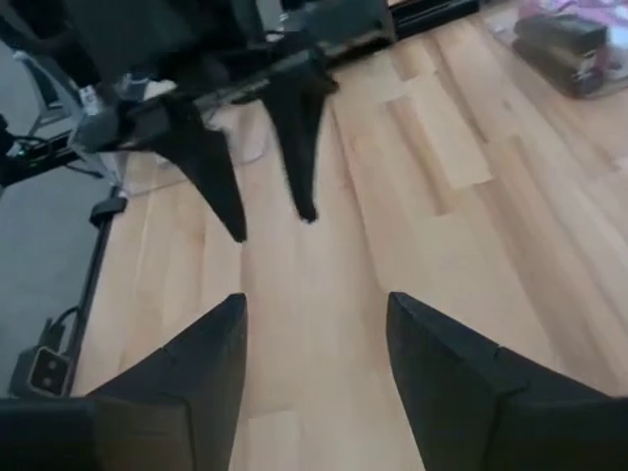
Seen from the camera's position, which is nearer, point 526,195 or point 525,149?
point 526,195

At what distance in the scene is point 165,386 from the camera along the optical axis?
5.9 centimetres

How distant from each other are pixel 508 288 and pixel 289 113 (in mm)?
252

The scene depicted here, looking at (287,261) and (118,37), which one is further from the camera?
(287,261)

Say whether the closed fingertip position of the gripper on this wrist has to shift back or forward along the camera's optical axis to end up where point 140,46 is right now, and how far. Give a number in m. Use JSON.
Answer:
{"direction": "forward", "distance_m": 0.058}

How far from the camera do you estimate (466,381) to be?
0.071 meters

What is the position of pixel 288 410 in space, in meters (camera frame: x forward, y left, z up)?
(0.350, 0.022, -0.145)

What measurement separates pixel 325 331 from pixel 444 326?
30.6 centimetres

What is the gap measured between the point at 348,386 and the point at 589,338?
181 mm

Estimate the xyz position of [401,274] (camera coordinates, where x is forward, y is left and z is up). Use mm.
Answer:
(399, -79, -36)

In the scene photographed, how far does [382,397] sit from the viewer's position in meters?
0.337

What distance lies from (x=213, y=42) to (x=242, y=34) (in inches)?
0.60

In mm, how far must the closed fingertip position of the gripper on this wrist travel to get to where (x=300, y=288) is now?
313

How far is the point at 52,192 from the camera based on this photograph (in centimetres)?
238.8

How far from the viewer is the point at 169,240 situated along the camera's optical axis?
51.9 cm

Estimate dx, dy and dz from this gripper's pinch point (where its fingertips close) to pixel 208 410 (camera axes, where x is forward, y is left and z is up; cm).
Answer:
(-4.4, 1.8, -0.9)

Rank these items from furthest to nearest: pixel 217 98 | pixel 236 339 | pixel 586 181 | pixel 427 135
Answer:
pixel 427 135 > pixel 586 181 > pixel 217 98 > pixel 236 339

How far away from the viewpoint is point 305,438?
333 mm

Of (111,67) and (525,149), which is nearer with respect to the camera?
(111,67)

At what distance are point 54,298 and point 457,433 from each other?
213.4cm

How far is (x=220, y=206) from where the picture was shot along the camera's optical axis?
0.242 metres

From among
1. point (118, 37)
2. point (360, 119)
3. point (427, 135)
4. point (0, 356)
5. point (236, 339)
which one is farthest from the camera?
point (0, 356)

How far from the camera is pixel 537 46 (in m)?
0.500

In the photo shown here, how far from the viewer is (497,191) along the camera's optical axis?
42.4cm

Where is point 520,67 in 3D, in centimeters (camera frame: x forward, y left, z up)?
(52.2, -24.3, 19.9)

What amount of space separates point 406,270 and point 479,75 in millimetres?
291

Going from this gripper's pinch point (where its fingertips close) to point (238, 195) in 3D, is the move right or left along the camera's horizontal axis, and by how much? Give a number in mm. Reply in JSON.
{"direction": "left", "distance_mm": 48}
